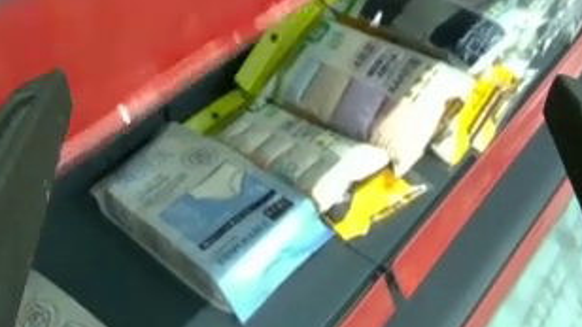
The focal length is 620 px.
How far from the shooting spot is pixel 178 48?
0.571 feet

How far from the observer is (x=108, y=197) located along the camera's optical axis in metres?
0.61

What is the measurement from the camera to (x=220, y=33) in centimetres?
18.4

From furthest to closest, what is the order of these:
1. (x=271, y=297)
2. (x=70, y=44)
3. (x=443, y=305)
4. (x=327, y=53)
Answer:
(x=443, y=305) > (x=327, y=53) > (x=271, y=297) > (x=70, y=44)

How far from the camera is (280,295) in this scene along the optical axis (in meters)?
0.57

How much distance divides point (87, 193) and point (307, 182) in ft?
0.76

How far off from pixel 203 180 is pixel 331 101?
17.6 centimetres

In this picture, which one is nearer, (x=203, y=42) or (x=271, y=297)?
(x=203, y=42)

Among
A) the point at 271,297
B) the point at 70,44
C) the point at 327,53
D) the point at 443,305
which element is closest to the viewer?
the point at 70,44

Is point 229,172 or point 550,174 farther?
point 550,174

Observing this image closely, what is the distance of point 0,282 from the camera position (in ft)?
0.31

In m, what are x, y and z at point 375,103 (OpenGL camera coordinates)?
(0.087, 0.064, -0.661)

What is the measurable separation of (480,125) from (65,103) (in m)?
0.61

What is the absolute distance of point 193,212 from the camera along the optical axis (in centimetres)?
57.0

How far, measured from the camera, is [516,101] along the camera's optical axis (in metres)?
0.73

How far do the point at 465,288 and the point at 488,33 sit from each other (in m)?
0.49

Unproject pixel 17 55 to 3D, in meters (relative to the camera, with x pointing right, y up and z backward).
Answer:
(-0.064, 0.025, -0.142)

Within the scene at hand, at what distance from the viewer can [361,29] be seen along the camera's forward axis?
0.72m

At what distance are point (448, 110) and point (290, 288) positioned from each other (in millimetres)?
254

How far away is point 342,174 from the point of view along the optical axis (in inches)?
24.17

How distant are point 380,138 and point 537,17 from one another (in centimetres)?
25.6

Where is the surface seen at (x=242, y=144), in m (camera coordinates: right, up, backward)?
(-0.052, 0.019, -0.648)

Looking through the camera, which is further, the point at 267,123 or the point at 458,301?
the point at 458,301
